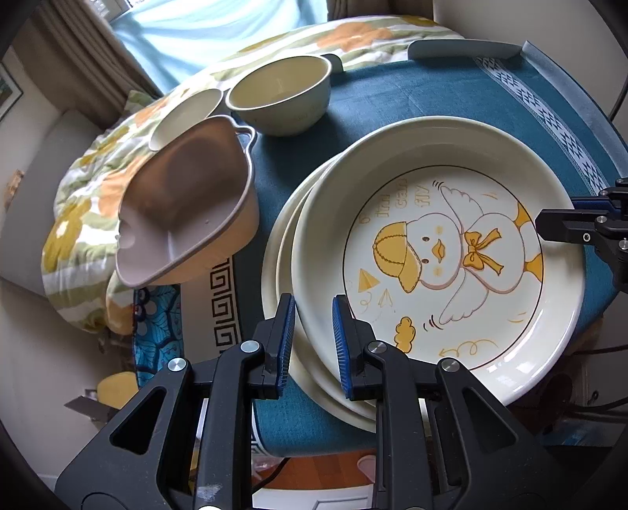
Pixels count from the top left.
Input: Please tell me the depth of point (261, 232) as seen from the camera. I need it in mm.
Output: Close to 197 mm.
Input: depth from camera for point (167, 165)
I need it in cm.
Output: I'd say 20.5 cm.
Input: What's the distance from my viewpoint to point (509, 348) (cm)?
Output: Maybe 9.0 cm.
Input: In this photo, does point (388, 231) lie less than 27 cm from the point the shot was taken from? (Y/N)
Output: Y.
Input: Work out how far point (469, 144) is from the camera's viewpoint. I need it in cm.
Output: Estimated at 12.6 cm.
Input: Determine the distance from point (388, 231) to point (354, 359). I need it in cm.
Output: That's roughly 8.9 cm.
